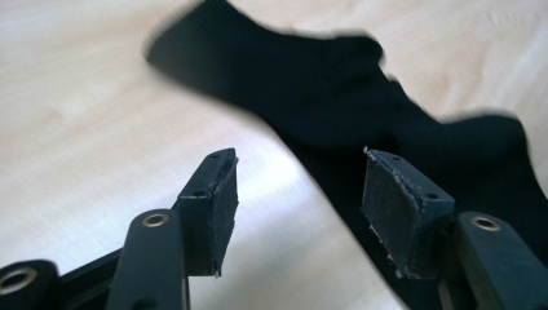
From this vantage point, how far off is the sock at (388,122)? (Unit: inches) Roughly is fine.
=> approximately 7 inches
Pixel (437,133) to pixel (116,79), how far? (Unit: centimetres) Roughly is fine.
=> approximately 20 centimetres
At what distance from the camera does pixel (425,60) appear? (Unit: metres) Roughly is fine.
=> approximately 0.21 metres
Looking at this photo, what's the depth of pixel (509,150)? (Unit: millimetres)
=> approximately 156 millimetres
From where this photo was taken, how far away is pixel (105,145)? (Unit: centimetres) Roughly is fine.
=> approximately 15 centimetres
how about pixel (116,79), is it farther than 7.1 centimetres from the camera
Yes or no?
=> yes
